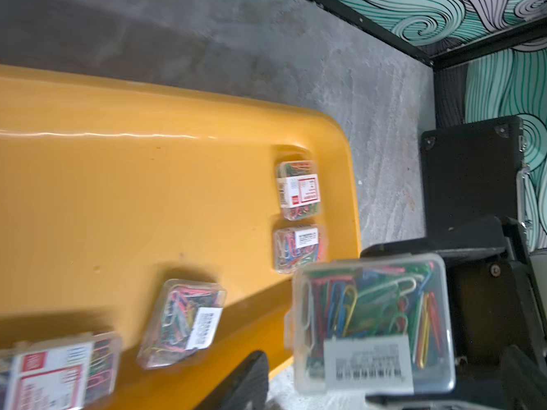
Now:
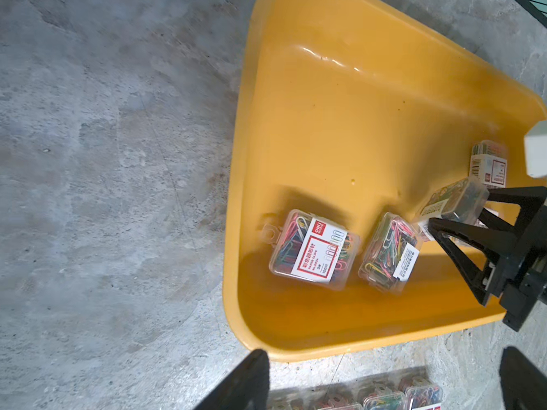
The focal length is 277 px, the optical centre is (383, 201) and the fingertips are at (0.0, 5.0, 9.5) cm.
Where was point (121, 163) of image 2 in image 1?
out of view
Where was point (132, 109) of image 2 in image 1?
out of view
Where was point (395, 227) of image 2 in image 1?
[177, 297]
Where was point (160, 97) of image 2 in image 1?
out of view
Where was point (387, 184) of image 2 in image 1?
[162, 246]
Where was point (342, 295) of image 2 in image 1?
[114, 408]
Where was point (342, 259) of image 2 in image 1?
[98, 371]
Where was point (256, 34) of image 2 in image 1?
out of view
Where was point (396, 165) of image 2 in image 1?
[168, 220]
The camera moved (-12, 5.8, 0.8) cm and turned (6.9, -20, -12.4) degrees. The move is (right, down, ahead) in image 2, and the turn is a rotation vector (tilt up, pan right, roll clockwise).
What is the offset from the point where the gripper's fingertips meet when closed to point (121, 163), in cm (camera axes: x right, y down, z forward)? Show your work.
Same point in image 1: out of view, so can't triangulate
Depth ≈ 18.7 cm
Right of the camera ≈ -17.8 cm
Down from the camera ≈ -2.4 cm
From the fingertips = (right, down, depth) − fingertips = (-17.8, -2.4, 18.7) − (0.0, 5.0, 9.5) = (-17.8, -7.4, 9.2) cm
Between the fingers? no
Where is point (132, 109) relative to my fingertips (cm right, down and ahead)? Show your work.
Same point in image 1: out of view, so can't triangulate
Depth ≈ 18.9 cm
Right of the camera ≈ -17.2 cm
Down from the camera ≈ -5.9 cm
From the fingertips = (right, down, depth) − fingertips = (-17.2, -5.9, 18.9) − (0.0, 5.0, 9.5) = (-17.2, -10.9, 9.4) cm
Between the fingers? no
